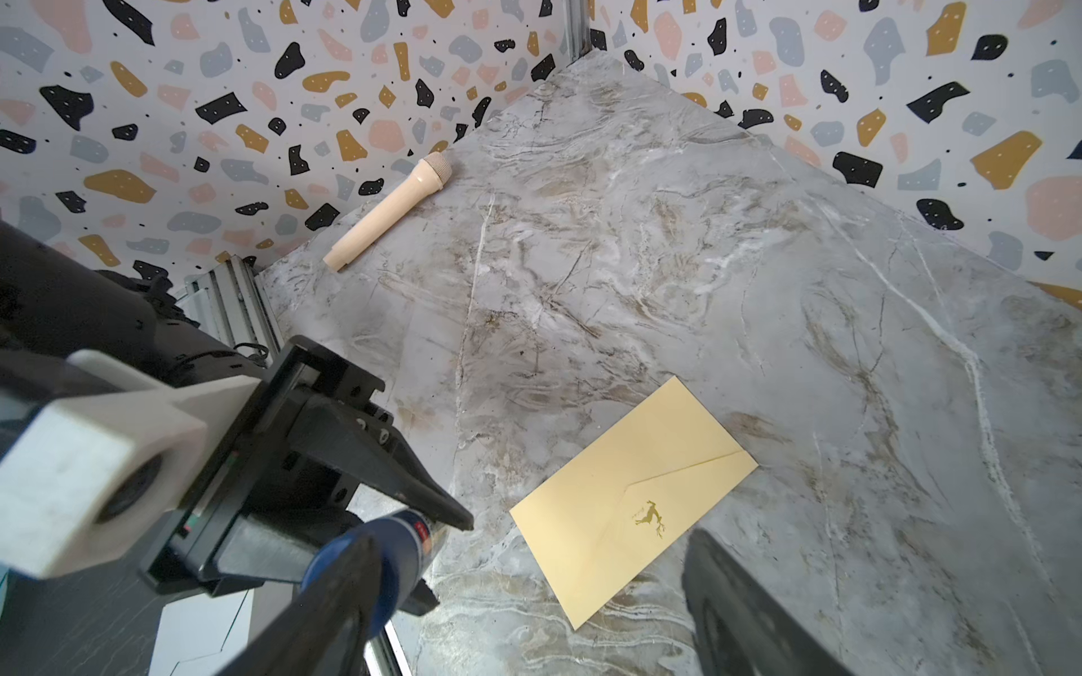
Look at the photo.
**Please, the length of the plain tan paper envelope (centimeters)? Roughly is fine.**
The maximum extent of the plain tan paper envelope is roughly 22 cm.

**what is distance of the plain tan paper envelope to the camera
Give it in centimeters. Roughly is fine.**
The plain tan paper envelope is at a depth of 37 cm.

